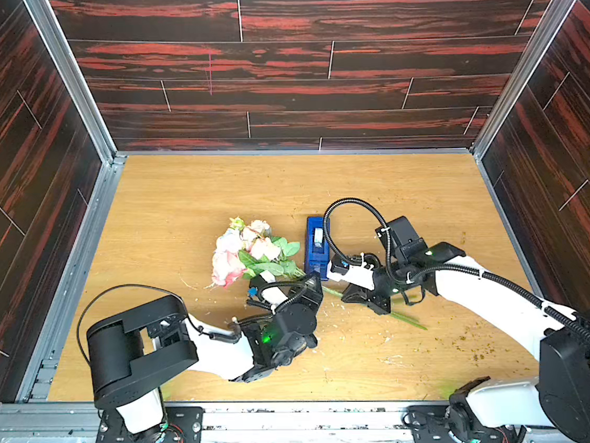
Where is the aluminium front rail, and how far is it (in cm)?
(328, 438), 74.4 cm
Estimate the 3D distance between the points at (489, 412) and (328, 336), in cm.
33.9
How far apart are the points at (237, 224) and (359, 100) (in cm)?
52.3
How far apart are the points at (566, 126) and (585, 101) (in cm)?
6.7
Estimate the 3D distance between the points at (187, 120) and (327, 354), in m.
0.750
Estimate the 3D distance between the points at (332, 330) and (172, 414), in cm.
37.5
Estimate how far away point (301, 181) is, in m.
1.146
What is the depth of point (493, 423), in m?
0.610
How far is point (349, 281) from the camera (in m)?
0.740
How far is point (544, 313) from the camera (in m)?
0.473
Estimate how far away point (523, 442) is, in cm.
71.6
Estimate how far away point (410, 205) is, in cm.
109.4
